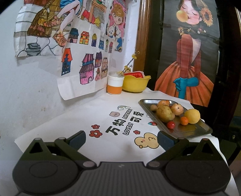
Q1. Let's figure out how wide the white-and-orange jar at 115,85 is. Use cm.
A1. 8.0 centimetres

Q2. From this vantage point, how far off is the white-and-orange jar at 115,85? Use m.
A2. 0.552 metres

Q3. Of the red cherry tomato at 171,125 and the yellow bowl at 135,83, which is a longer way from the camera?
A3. The yellow bowl

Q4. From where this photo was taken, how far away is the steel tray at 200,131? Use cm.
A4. 30.7 centimetres

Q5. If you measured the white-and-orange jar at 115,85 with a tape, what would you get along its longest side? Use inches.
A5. 4.9 inches

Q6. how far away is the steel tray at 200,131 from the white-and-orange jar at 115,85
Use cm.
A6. 43.4 centimetres

